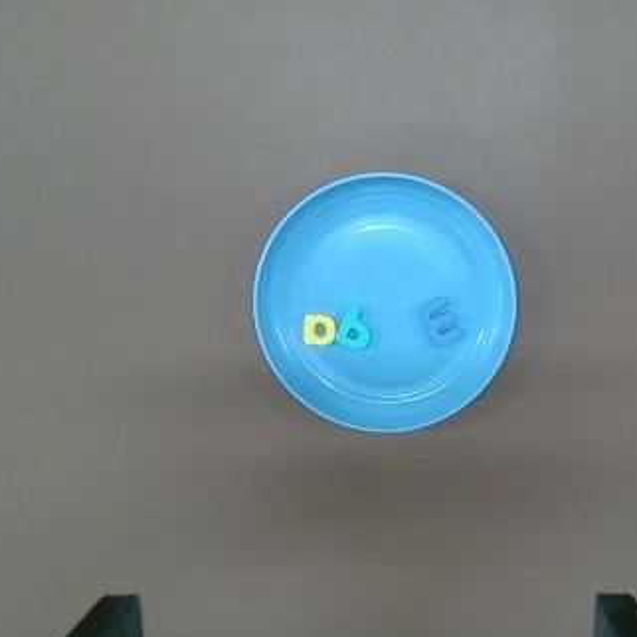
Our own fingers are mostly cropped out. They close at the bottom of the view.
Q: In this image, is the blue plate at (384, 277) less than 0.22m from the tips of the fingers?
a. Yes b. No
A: b
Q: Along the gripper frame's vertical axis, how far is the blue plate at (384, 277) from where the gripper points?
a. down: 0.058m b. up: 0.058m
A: b
